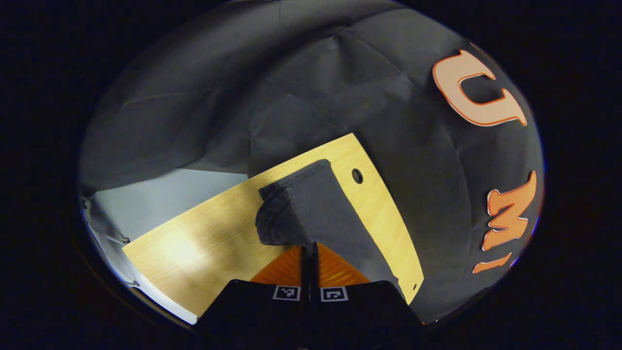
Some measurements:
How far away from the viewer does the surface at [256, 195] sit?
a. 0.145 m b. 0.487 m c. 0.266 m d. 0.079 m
c
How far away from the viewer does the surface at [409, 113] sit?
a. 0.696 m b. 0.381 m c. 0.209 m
b
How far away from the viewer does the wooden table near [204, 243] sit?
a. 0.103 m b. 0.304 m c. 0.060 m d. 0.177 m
d
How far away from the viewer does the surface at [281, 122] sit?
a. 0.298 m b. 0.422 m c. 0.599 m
c
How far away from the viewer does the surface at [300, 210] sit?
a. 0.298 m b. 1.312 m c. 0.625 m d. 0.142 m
a
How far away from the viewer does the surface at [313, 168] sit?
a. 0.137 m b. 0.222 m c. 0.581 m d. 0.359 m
d
